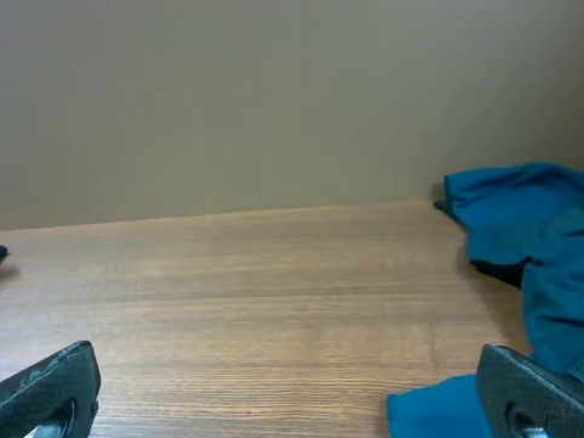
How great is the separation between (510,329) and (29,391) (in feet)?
1.22

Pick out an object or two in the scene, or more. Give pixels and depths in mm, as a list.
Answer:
- plain beige wall [275, 99]: 561 mm

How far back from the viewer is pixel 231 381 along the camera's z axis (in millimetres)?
335

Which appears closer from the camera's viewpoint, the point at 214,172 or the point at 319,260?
the point at 319,260

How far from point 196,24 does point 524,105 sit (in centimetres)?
46.0

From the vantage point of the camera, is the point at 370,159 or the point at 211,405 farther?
the point at 370,159

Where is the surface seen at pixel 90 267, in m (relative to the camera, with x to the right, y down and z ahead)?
(-0.279, 0.067, 0.549)

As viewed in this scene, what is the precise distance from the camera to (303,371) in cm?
33.4

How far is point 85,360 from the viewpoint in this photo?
0.291 ft

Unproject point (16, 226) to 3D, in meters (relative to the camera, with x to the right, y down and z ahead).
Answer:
(-0.496, 0.014, 0.711)

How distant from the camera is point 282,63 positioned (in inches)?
21.14

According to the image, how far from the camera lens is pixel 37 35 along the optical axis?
54.8 centimetres

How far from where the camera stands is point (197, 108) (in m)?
0.58

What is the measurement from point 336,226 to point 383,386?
0.28 m

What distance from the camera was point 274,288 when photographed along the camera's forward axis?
44.7 cm

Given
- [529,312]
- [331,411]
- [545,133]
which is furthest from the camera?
[545,133]

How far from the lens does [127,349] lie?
1.274 ft

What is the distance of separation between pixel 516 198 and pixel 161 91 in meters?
0.51
